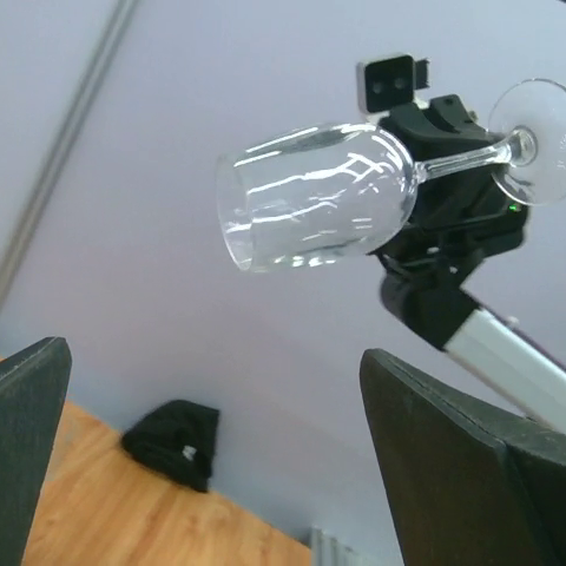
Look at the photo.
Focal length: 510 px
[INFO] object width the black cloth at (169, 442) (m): 0.153
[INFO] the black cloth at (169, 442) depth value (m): 0.839
